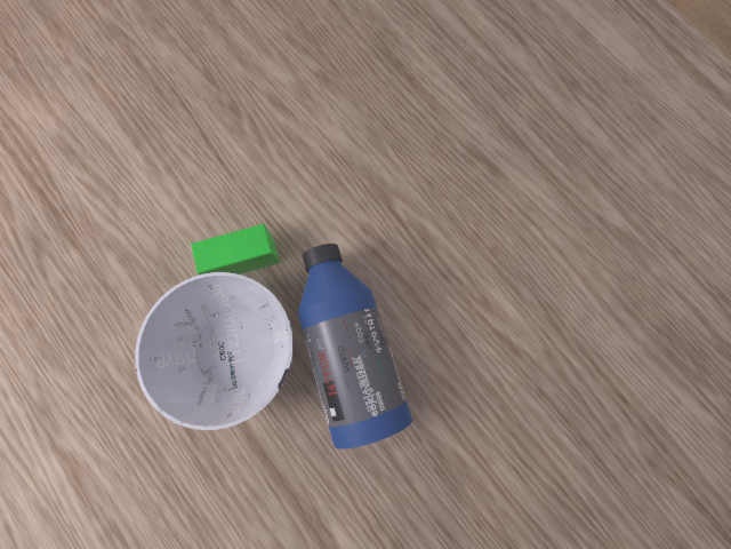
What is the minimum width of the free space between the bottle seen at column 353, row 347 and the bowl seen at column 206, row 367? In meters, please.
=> 0.008 m.
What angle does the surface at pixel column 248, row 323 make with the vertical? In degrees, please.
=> 90 degrees.
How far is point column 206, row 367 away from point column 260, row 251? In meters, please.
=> 0.104 m.
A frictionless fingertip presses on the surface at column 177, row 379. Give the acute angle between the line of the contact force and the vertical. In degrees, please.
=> 62 degrees.
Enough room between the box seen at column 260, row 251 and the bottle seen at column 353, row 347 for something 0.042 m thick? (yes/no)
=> No.
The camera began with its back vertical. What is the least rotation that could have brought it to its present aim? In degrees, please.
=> 78 degrees.
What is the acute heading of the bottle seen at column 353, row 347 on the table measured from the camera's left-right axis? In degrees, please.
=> 73 degrees.
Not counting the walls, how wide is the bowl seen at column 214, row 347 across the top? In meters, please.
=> 0.102 m.
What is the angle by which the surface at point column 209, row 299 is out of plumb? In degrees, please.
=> 29 degrees.
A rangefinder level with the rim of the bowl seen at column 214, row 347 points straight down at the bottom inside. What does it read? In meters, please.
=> 0.046 m.
